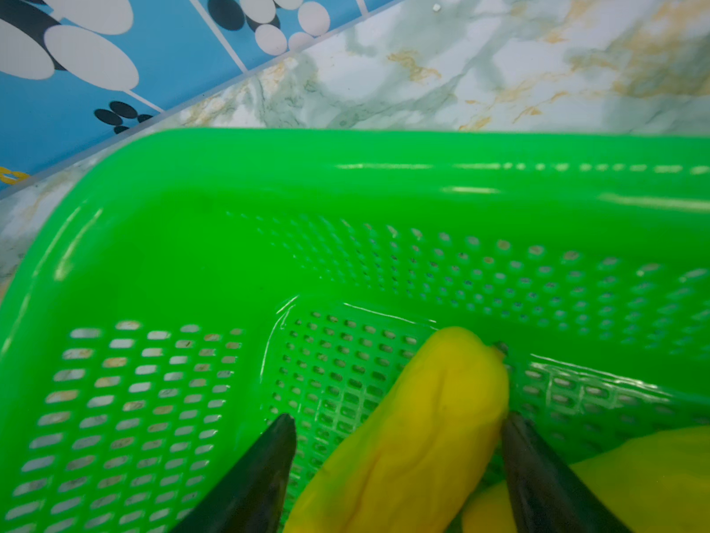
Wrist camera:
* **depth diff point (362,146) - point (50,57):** -206 millimetres
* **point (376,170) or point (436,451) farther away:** Point (436,451)
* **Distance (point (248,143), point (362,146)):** 36 millimetres
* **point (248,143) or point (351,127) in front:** Point (248,143)
